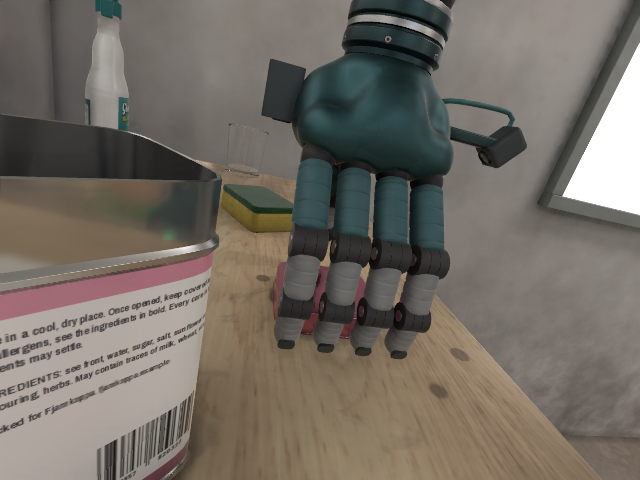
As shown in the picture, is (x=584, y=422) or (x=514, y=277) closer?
(x=514, y=277)

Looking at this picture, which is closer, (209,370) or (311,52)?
(209,370)

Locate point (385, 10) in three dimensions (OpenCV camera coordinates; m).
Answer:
(0.033, -0.117, 0.162)

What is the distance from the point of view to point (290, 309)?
0.534ft

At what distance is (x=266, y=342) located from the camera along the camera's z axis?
20.0cm

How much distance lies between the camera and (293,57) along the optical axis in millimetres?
731

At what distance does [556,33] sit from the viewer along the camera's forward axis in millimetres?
795

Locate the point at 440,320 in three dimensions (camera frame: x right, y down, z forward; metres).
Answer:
(0.105, 0.070, 0.279)

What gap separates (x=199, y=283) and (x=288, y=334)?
0.295ft

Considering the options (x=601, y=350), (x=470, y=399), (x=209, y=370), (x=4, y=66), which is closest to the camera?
(x=209, y=370)

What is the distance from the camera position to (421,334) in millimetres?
251

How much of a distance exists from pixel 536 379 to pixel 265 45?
1.504 m

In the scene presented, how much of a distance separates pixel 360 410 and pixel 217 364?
81 millimetres

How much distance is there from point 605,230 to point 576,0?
688mm

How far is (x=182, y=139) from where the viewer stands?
2.498 ft

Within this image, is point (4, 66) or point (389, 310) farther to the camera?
point (4, 66)

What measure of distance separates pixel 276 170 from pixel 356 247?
69.6 cm

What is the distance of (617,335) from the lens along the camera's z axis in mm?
1245

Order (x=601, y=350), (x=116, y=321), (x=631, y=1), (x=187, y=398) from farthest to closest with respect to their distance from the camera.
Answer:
1. (x=601, y=350)
2. (x=631, y=1)
3. (x=187, y=398)
4. (x=116, y=321)

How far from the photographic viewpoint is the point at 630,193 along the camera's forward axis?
3.252ft

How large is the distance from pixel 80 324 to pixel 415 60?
186 millimetres

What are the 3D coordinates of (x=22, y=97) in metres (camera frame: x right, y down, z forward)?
(-0.564, -0.270, 0.606)

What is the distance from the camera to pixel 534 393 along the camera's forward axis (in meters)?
1.303
